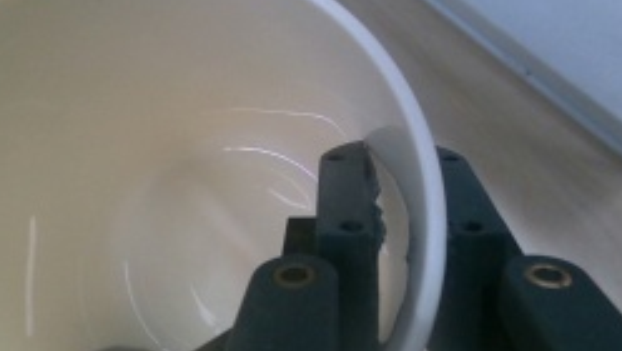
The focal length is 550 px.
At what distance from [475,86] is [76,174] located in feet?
0.458

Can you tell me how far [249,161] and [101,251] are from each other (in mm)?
52

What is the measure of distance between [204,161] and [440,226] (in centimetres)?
11.3

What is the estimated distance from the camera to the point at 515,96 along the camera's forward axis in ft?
0.651

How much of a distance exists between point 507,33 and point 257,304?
0.162 metres

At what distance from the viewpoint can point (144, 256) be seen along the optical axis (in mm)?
174

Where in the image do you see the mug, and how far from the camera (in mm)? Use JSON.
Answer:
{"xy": [61, 181], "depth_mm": 152}

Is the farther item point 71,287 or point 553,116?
point 553,116

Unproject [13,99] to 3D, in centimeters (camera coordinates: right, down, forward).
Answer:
(-6.5, -1.7, 12.2)

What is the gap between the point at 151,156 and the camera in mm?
173

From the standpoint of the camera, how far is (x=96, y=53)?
5.04 inches

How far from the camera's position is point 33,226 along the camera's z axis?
145mm

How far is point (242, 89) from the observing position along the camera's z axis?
156 mm

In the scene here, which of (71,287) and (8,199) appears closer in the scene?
(8,199)

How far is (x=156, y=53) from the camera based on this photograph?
0.449ft

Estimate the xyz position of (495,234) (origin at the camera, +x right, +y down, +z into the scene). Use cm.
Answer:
(2.7, 0.8, 7.8)

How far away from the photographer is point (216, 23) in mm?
125

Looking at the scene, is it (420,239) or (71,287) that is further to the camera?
(71,287)
